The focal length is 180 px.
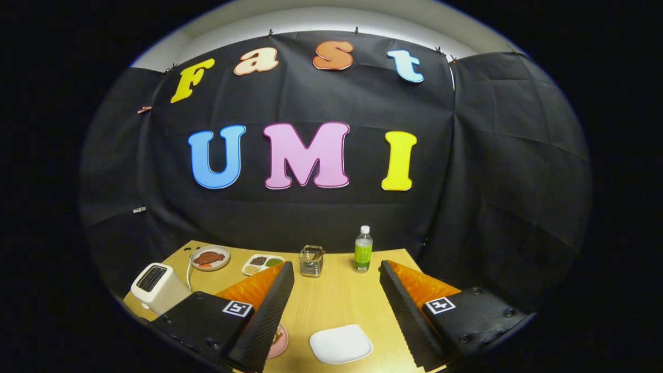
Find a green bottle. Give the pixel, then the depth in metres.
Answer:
[362,249], 0.583 metres

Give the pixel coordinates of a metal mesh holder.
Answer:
[311, 260]

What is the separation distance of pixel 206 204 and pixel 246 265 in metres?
0.435

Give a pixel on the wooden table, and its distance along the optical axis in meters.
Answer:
[334,302], 0.450 meters

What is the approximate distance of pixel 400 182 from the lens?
82.9 cm

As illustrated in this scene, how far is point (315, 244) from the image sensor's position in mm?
846

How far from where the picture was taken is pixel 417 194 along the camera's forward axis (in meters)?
0.854

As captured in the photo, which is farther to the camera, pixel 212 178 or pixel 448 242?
pixel 448 242

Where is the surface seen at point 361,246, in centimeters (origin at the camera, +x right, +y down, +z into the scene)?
(10.5, 24.1, 58.2)

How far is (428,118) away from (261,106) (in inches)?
32.59

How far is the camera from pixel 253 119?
2.306ft

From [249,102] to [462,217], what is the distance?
4.158 ft

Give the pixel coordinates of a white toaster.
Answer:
[155,287]

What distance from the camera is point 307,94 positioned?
701mm

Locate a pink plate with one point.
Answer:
(279, 342)

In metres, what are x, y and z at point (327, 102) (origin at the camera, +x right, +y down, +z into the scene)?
(-0.023, -0.434, 0.718)

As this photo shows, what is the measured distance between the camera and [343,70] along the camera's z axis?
691 millimetres

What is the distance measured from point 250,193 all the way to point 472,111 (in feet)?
4.158

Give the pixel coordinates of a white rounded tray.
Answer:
(340, 343)

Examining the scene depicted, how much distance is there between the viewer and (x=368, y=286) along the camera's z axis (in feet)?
1.709

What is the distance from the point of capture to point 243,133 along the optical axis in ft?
2.336

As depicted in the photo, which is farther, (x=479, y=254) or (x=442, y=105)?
(x=442, y=105)

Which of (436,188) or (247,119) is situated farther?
(436,188)
